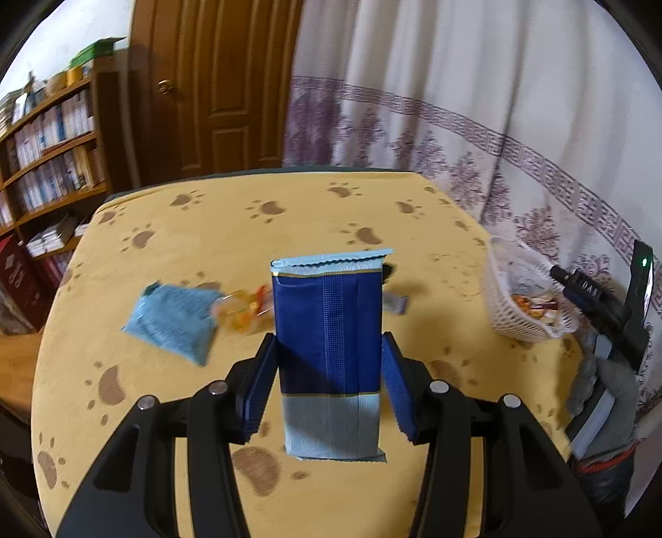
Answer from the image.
**Say the depth of the point at (401,296). [cm] Roughly is fine.**
32 cm

**Which of the two, the point at (280,245) or the point at (252,87), is further from the camera?**
the point at (252,87)

**Can you tell how far the point at (324,129) is from the camera? [cm] Roughly is fine.**
82 cm

**Of the point at (285,274) and the point at (403,308), which lies nearer to the camera?**
the point at (285,274)

**Find the depth of the point at (337,272). [cm] Roughly is fine.**
11 cm

**how far between the point at (401,296) and the point at (337,272)
[cm] Roughly is fine.**
23 cm

